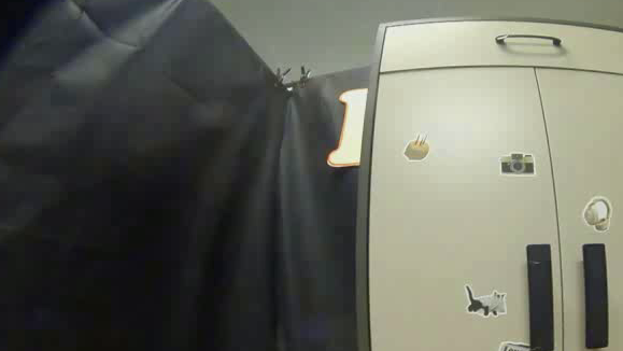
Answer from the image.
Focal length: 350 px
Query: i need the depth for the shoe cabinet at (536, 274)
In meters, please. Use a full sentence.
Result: Looking through the camera, the shoe cabinet at (536, 274) is about 0.293 m away.
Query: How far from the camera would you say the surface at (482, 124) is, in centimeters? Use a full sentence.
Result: The distance between the lens and the surface at (482, 124) is 42.9 cm.
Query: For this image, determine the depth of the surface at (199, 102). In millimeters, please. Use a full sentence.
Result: Along the camera's viewing axis, the surface at (199, 102) is 767 mm out.
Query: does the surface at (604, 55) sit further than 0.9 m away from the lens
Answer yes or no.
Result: No.
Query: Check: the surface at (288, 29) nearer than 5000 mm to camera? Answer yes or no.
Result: Yes.
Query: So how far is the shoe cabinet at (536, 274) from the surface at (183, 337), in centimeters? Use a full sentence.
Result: The direct distance between the shoe cabinet at (536, 274) and the surface at (183, 337) works out to 66.1 cm.
